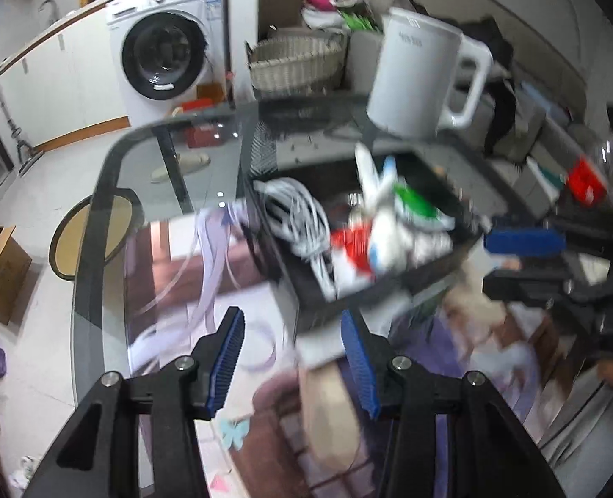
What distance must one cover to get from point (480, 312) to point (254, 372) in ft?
0.729

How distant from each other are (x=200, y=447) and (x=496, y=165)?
74.20 inches

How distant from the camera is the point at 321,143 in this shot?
382 millimetres

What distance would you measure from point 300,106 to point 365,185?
0.340 metres

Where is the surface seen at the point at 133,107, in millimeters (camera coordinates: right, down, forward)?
(-922, -763, 1014)

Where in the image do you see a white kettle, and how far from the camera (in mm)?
[418, 75], 313 mm

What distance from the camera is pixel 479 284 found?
23.7cm

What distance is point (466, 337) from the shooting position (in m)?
0.202

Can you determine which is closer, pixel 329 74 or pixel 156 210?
pixel 156 210

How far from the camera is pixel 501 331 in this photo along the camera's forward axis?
205 millimetres

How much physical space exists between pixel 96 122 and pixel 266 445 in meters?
1.851

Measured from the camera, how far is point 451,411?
62mm

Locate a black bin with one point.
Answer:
[380,286]

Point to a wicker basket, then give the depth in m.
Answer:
(295, 66), 0.847 m

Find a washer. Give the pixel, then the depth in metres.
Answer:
(168, 49), 0.852 metres

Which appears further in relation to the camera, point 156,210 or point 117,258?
point 156,210

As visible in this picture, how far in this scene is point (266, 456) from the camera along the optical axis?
5.46 inches

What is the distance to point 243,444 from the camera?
14.2cm

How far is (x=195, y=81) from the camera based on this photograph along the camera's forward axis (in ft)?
3.142

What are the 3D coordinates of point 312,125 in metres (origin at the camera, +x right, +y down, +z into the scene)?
(0.012, -0.213, 0.413)
